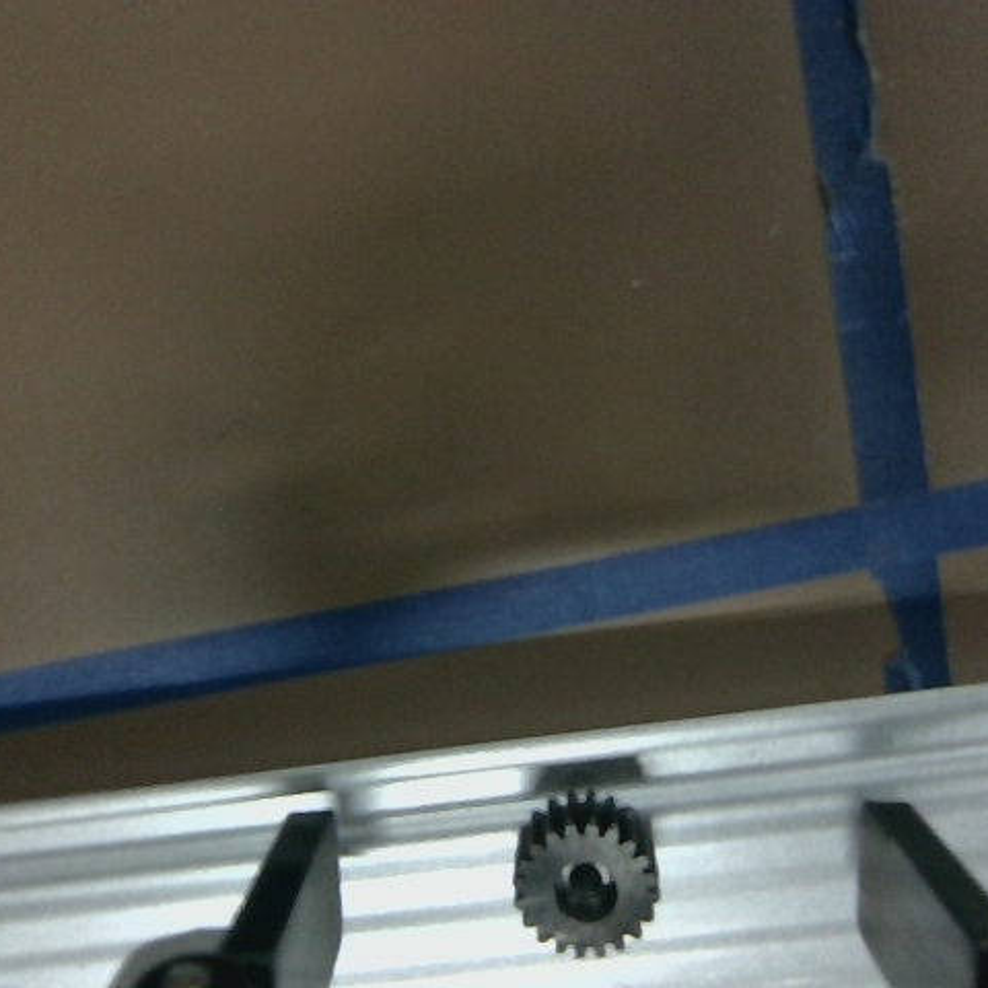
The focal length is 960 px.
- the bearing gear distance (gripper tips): 1.6 centimetres
